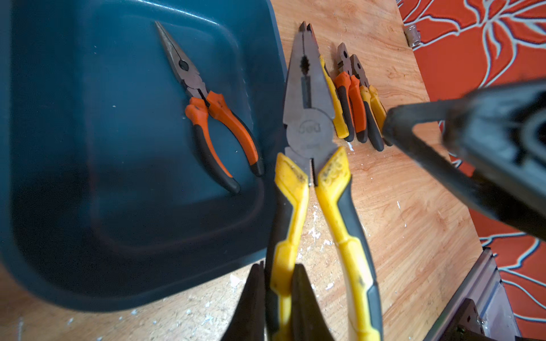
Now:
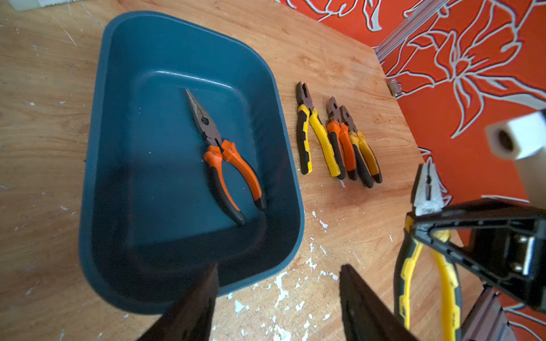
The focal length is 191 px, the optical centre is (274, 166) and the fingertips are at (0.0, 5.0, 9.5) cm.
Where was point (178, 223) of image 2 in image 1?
[156, 192]
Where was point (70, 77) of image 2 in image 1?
out of view
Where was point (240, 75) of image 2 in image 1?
[229, 8]
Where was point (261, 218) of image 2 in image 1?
[258, 186]
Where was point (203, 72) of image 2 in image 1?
[180, 2]
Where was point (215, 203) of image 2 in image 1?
[202, 169]
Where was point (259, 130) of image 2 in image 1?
[254, 80]
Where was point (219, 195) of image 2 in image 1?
[206, 159]
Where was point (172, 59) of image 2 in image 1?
out of view
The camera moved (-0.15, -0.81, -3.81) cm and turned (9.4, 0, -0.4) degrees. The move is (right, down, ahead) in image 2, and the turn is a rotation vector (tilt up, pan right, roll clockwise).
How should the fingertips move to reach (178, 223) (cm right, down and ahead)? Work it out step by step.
Same point in image 1: (156, 192)
Lens distortion: small
Without the rotation = (156, 192) rotated by (-9.4, 0, 0.4) degrees = (151, 224)
Parallax in x = 151 - 178 = -27 px
Pixels from centre = 151 - 274 = -123 px
Depth = (focal length * move right - pixels from centre * move ahead) / parallax = (191 * (-0.15) - (-123) * (-3.81)) / (-27) = (-28.65 - 468.63) / (-27) = -497.28 / (-27) = 18.4 cm
Right of the camera ≈ -9.3 cm
Down from the camera ≈ 5.1 cm
From the fingertips = (right, down, depth) - fingertips = (-9.3, 5.1, 18.4) - (0.0, 5.0, 9.5) = (-9.3, 0.1, 8.9) cm
Between the fingers? no
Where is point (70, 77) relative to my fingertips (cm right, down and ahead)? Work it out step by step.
Same point in image 1: out of view, so can't triangulate
Depth ≈ 19.0 cm
Right of the camera ≈ -20.4 cm
Down from the camera ≈ -8.3 cm
From the fingertips = (right, down, depth) - fingertips = (-20.4, -8.3, 19.0) - (0.0, 5.0, 9.5) = (-20.4, -13.3, 9.5) cm
Between the fingers? no
